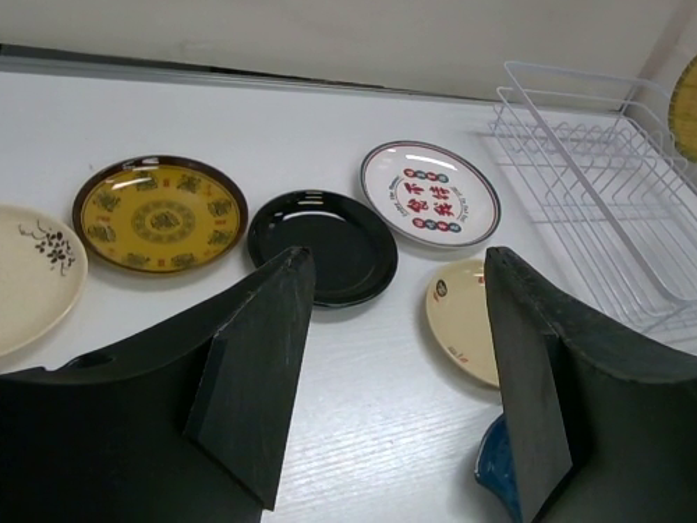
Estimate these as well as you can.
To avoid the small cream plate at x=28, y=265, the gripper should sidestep right.
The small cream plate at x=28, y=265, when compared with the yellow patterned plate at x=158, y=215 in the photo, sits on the left.
